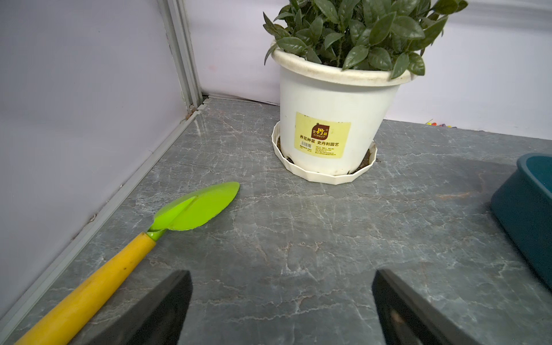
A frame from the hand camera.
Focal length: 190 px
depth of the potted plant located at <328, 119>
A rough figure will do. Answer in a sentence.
From the lens, the potted plant located at <328, 119> is about 21cm away.
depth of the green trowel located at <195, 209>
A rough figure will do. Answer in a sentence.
From the lens, the green trowel located at <195, 209> is about 21cm away.
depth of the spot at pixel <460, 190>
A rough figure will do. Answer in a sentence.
From the lens, the spot at pixel <460, 190> is about 28cm away.
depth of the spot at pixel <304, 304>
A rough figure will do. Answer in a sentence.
From the lens, the spot at pixel <304, 304> is about 17cm away.
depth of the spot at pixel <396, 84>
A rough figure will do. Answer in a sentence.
From the lens, the spot at pixel <396, 84> is about 18cm away.
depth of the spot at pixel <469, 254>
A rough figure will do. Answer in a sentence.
From the lens, the spot at pixel <469, 254> is about 21cm away.
